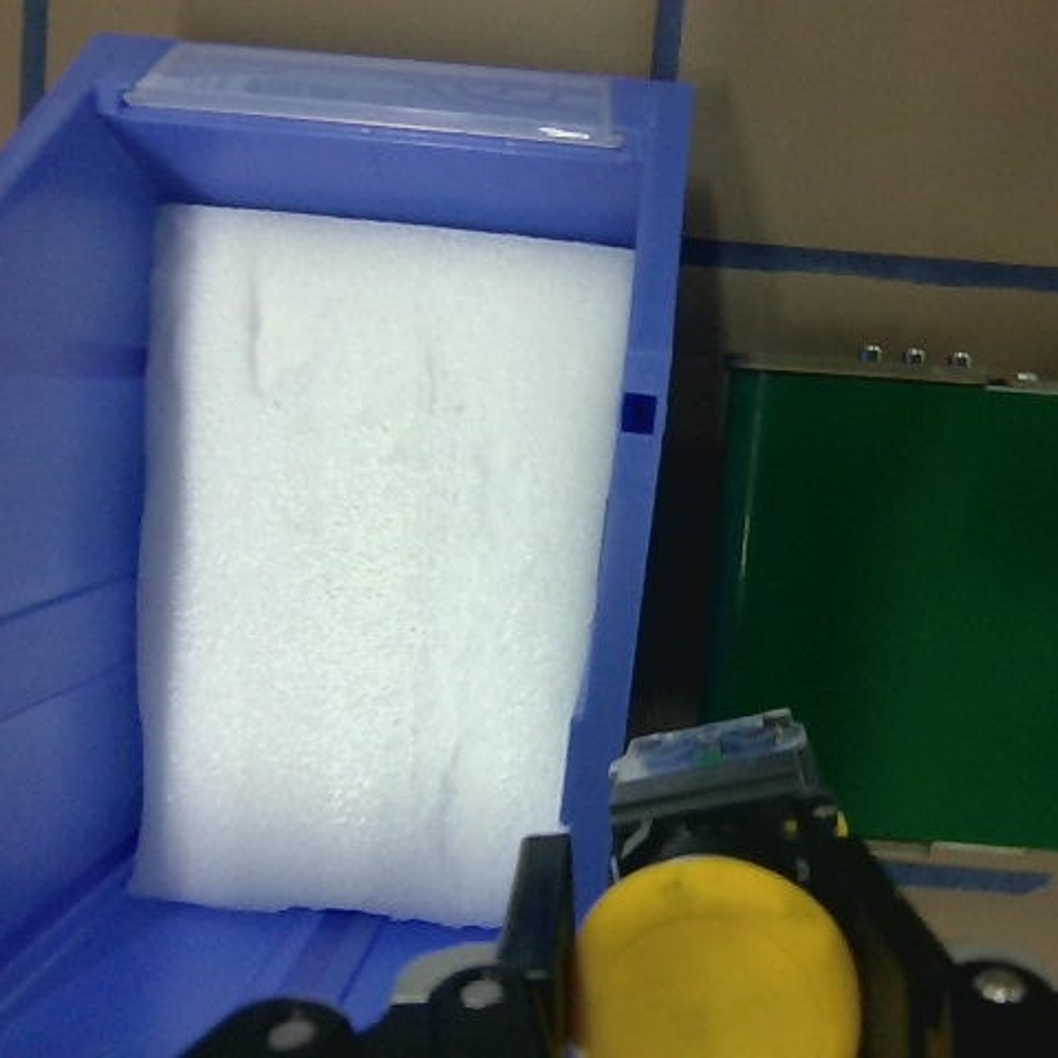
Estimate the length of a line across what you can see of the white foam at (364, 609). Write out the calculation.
True span: about 25.1 cm
Opposite edges: (340, 906), (396, 225)
Span in the image = sqrt((396 - 340)^2 + (906 - 225)^2) = 683 px
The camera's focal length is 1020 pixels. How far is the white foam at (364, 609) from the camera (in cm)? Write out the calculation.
Depth = focal length * true span / span in the image = 1020 * 25.1 / 683 = 37.5 cm
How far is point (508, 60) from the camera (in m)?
0.380
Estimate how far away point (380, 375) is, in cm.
36.3
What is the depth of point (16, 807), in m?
0.320
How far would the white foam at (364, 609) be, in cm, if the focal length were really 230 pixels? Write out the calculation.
Depth = focal length * true span / span in the image = 230 * 25.1 / 683 = 8.5 cm
